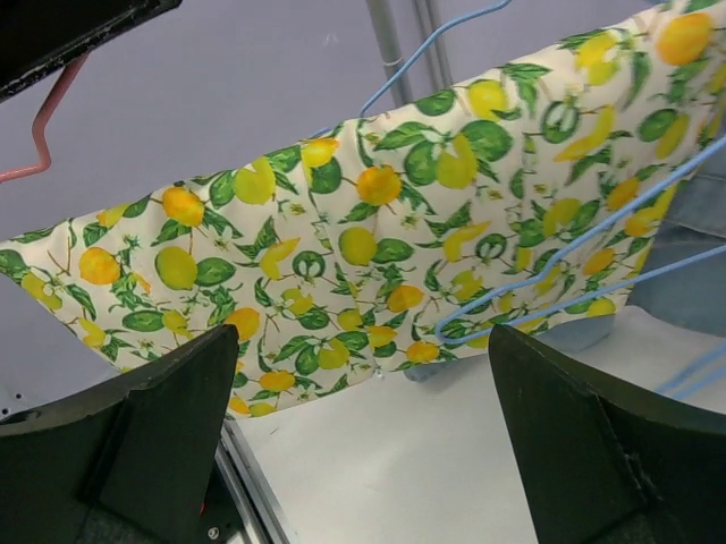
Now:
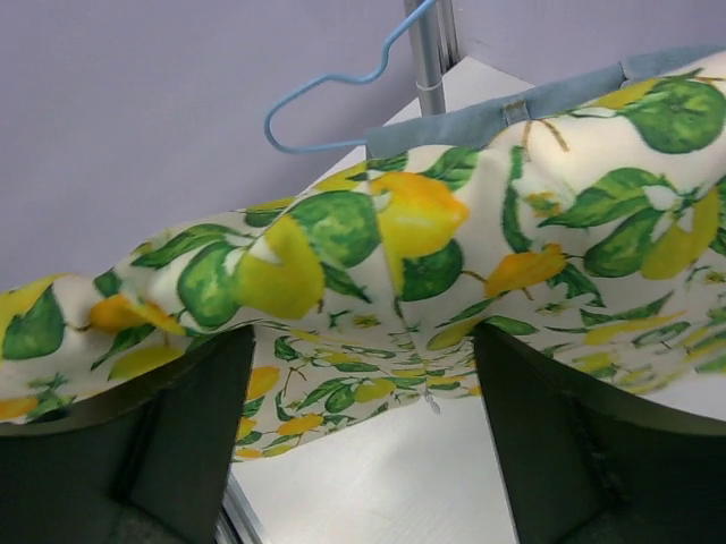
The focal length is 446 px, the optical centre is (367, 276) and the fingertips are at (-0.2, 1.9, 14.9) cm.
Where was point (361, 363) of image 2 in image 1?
[314, 308]
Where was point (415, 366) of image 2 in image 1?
[349, 302]
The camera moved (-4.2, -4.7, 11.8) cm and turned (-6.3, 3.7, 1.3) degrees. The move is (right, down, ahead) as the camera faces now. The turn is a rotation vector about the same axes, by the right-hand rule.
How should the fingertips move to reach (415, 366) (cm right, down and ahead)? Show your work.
Same point in image 1: (349, 302)
Lens distortion: small
Without the rotation = (349, 302) rotated by (6.3, -3.7, -1.3) degrees = (320, 254)
Disparity in y = 254 - 366 = -112 px
Pixels from centre = 254 - 276 = -22 px
Depth = (focal length × move down - pixels from centre × move ahead) / disparity = (446 × (-4.7) - (-22) × 11.8) / (-112) = (-2096.2 - (-259.6)) / (-112) = -1836.6 / (-112) = 16.4 cm
Right of the camera = (x - centre x) × depth / focal length = (415 - 367) × 16.4 / 446 = 1.8 cm
Down from the camera = (y - centre y) × depth / focal length = (366 - 276) × 16.4 / 446 = 3.3 cm
From the fingertips = (right, down, depth) - fingertips = (1.8, 3.3, 16.4) - (-0.2, 1.9, 14.9) = (2.0, 1.4, 1.5) cm
Would closing now pinch that exact spot? no
